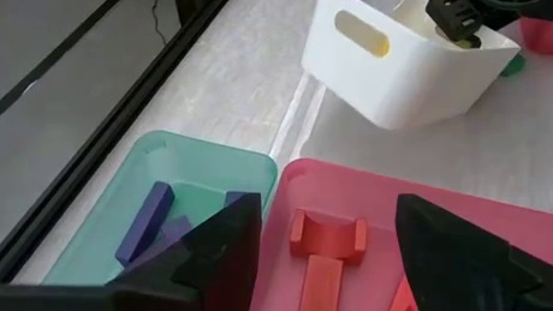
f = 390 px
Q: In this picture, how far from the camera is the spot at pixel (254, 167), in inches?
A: Approximately 13.2 in.
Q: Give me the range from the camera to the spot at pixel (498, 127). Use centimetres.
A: Approximately 41.8 cm.
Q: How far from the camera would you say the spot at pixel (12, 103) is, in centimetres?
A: Approximately 168.0 cm.
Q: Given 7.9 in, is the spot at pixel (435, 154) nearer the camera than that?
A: No.
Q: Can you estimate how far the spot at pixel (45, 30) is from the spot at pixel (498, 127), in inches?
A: Approximately 87.8 in.
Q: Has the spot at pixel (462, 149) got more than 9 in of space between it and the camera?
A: Yes.
